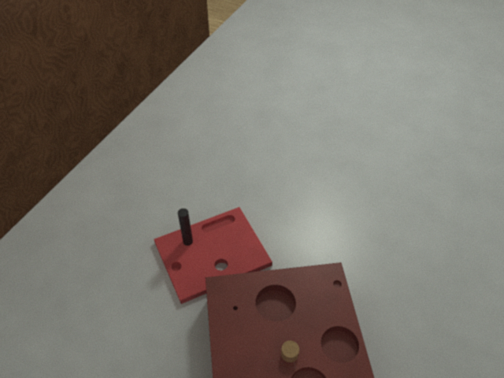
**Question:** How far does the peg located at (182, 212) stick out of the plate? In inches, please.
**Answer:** 2 in

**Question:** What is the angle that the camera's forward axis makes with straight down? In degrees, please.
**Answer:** 41 degrees

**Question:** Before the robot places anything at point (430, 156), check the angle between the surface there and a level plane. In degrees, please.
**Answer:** 0 degrees

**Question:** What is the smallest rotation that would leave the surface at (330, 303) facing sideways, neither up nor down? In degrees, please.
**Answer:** 90 degrees

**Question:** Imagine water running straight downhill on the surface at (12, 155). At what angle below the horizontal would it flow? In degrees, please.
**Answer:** 90 degrees

